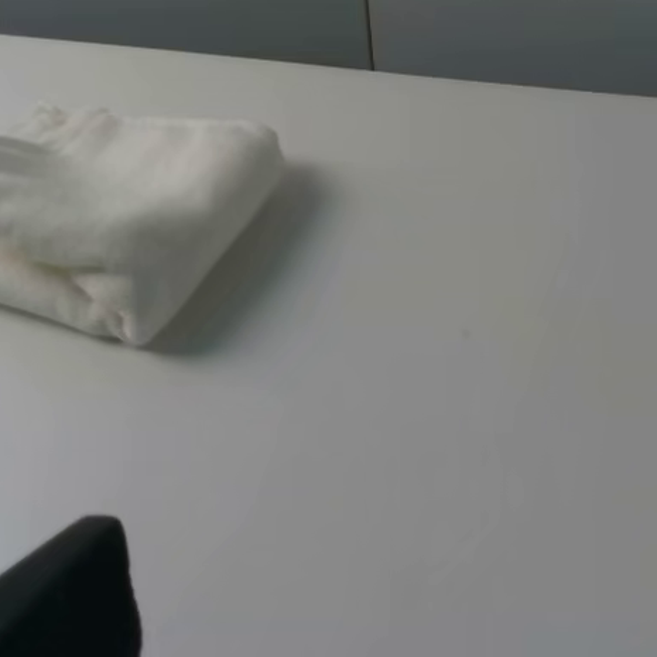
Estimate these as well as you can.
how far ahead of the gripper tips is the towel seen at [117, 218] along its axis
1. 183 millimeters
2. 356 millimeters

2

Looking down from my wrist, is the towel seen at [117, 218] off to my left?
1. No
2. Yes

2

